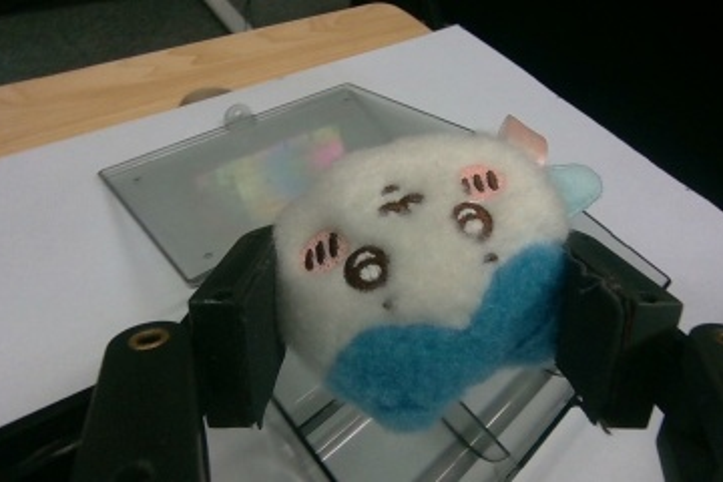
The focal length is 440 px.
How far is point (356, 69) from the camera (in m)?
0.355
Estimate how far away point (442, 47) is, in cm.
40.0
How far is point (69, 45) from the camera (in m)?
1.338
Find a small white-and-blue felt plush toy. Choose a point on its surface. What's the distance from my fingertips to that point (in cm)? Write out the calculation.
Where the fingertips would meet: pixel (408, 270), depth ~ 11.4 cm
Small white-and-blue felt plush toy: pixel (420, 237), depth ~ 7.1 cm
Ahead = object depth - fingertip depth = 7.1 - 11.4 = -4.3 cm
Right of the fingertips ~ -0.2 cm
Down from the fingertips ~ -0.8 cm
Distance = sqrt(ahead**2 + right**2 + down**2) = sqrt((-4.3)**2 + (-0.2)**2 + (-0.8)**2) = 4.4 cm
